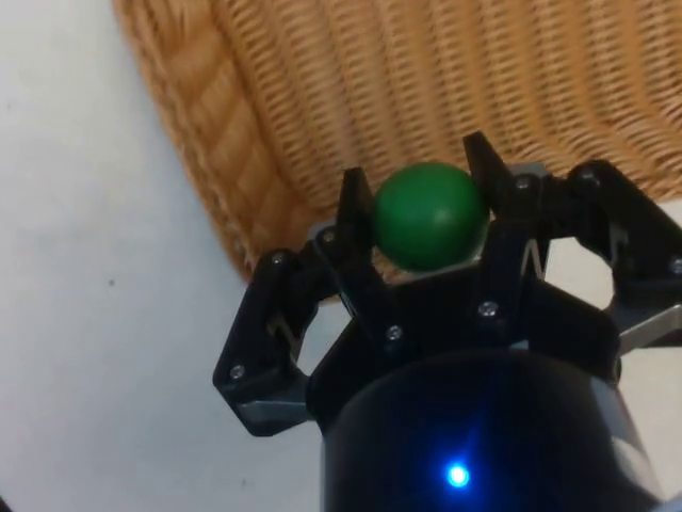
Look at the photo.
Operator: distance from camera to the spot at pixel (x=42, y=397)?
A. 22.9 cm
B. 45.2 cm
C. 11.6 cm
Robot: B
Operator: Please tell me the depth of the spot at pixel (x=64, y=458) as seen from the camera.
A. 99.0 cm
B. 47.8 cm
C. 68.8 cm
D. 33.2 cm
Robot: B
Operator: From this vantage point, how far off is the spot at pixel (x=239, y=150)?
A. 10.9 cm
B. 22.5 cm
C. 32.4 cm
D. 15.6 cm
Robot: C
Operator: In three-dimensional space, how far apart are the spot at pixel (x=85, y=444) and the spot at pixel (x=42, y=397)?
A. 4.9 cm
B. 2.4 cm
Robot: A
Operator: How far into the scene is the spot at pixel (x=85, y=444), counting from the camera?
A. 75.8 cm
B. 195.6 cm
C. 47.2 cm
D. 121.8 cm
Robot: C
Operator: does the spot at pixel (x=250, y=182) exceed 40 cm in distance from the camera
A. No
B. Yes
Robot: A
